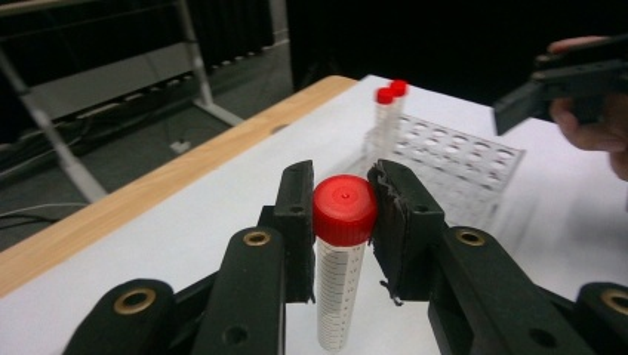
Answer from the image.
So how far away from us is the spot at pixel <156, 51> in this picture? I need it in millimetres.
1576 mm or so.
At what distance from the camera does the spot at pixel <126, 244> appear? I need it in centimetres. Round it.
Close to 35 cm.
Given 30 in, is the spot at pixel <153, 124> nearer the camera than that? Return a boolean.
false
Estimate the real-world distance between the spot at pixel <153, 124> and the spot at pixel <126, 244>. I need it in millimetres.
It's about 1635 mm.
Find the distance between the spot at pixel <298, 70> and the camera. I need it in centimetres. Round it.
Around 158 cm.
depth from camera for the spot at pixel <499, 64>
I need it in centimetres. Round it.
I'd say 90 cm.
